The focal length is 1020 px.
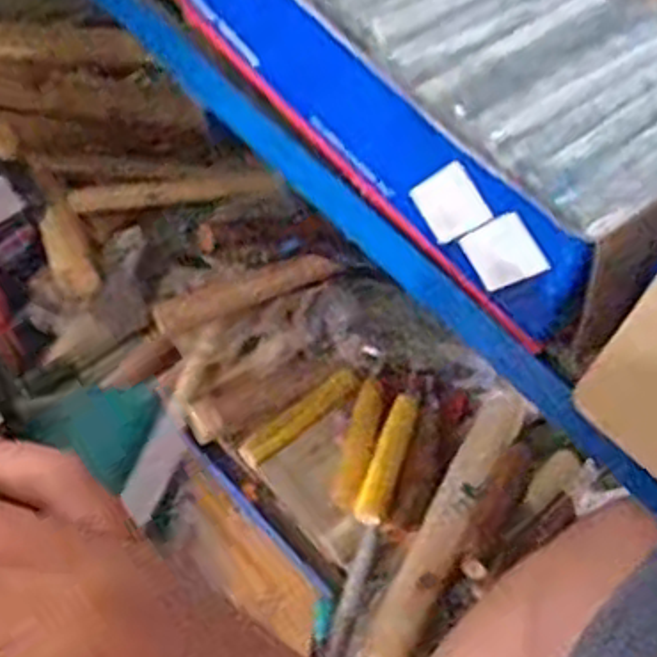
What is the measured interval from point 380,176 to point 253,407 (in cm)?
54.5

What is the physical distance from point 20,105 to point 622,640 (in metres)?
0.770

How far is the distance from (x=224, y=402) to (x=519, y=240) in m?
0.613

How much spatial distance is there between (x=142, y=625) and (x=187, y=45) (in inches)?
17.29

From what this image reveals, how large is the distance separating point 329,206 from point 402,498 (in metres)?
0.502

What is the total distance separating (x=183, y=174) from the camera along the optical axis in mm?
1092

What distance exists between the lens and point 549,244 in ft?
1.454

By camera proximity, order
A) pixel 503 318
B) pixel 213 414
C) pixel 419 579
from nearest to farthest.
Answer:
pixel 503 318
pixel 419 579
pixel 213 414

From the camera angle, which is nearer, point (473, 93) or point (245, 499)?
point (473, 93)

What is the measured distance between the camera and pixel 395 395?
102.8 centimetres

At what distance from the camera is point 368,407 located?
1.019 meters

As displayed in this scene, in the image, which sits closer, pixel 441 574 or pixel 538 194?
pixel 538 194

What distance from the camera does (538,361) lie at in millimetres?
487

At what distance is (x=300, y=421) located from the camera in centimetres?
96.8

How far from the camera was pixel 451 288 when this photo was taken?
0.512 m

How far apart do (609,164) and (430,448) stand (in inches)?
23.59

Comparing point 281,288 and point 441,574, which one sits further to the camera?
point 281,288

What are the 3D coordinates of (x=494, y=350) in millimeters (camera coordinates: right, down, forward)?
(82, 12, 504)

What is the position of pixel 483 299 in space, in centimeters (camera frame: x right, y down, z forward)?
(7.5, -1.3, 49.9)

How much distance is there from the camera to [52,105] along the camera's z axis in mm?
1048

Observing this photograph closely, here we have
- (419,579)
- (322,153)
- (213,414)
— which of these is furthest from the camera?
(213,414)

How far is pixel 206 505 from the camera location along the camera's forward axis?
3.897ft

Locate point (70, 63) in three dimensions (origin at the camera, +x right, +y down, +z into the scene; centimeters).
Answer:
(-25.5, -25.7, 104.8)
